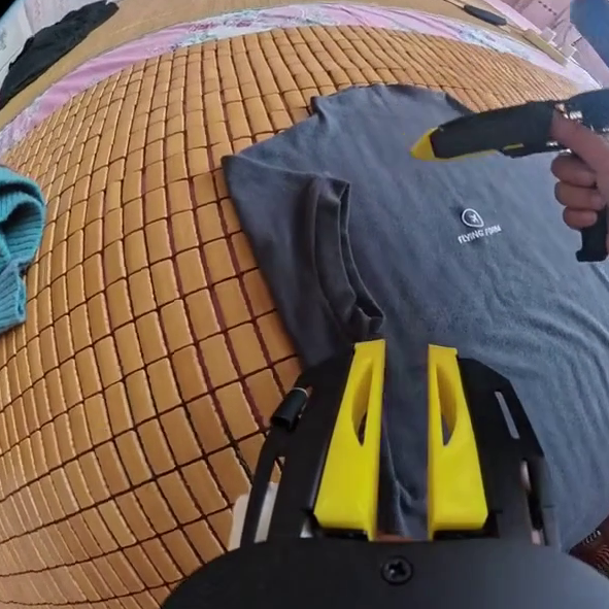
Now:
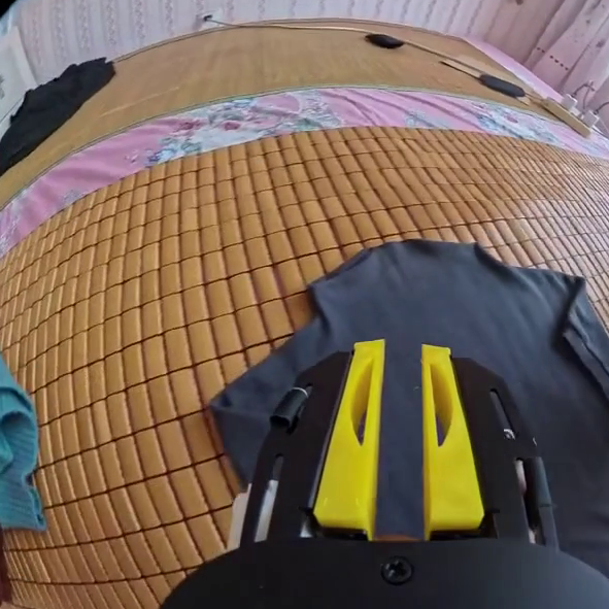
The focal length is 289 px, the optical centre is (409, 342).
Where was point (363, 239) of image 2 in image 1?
[354, 81]
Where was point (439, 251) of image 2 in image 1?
[415, 94]
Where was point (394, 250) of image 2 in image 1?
[378, 88]
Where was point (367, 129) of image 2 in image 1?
[360, 27]
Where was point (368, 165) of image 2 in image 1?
[361, 47]
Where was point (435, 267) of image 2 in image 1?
[412, 102]
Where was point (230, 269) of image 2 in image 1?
[247, 94]
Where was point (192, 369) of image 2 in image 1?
[209, 146]
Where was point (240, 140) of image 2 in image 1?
[252, 31]
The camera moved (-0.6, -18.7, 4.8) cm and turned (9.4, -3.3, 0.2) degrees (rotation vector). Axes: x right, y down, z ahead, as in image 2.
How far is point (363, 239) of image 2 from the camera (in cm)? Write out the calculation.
In image 1: (354, 81)
Lens distortion: too large to triangulate
Estimated depth ≈ 30.6 cm
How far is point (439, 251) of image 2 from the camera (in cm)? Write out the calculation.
In image 1: (415, 94)
Lens distortion: too large to triangulate
Estimated depth ≈ 32.1 cm
